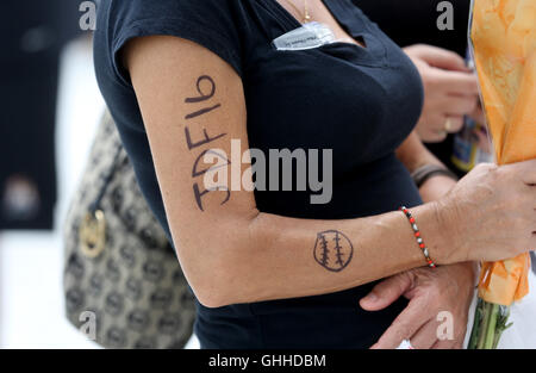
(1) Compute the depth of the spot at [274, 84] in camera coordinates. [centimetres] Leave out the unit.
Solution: 88.2
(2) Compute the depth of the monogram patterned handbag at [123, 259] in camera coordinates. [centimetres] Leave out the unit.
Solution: 119.8
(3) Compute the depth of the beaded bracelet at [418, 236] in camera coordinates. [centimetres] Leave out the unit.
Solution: 92.3
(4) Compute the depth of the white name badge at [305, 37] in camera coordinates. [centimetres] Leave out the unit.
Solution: 90.9
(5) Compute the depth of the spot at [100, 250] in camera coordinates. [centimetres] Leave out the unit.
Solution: 120.8
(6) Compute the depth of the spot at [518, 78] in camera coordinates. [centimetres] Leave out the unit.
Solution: 89.7
